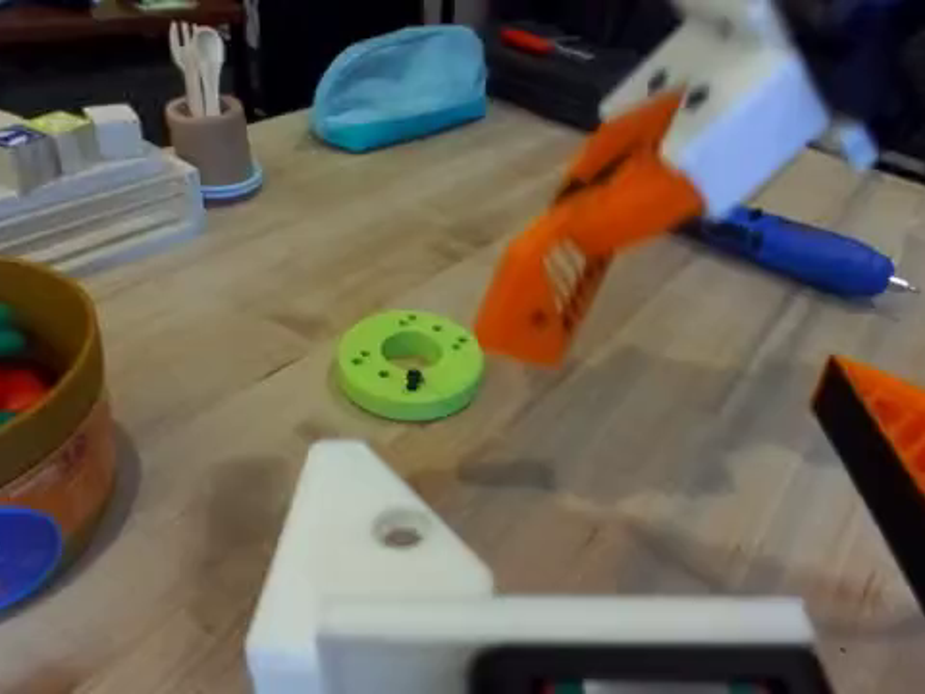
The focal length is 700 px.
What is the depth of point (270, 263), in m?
0.517
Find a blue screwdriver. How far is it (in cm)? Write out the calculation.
Location: (816, 257)
Edges: (710, 222), (916, 290)
Size in pixels = √((916 − 710)² + (290 − 222)²) = 217 px
True size ≈ 17.5 cm
Distance = focal length × true size ÷ size in pixels = 700 × 17.5 ÷ 217 = 56.5 cm
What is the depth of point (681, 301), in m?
0.547
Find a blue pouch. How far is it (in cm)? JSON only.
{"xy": [401, 87], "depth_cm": 70.8}
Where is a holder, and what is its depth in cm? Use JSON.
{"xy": [209, 135], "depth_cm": 54.7}
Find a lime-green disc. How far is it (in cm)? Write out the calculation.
Location: (384, 367)
Edges: (336, 366), (482, 366)
Size in pixels = 482 − 336 = 146 px
True size ≈ 8.6 cm
Distance = focal length × true size ÷ size in pixels = 700 × 8.6 ÷ 146 = 41.2 cm
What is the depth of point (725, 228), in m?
0.603
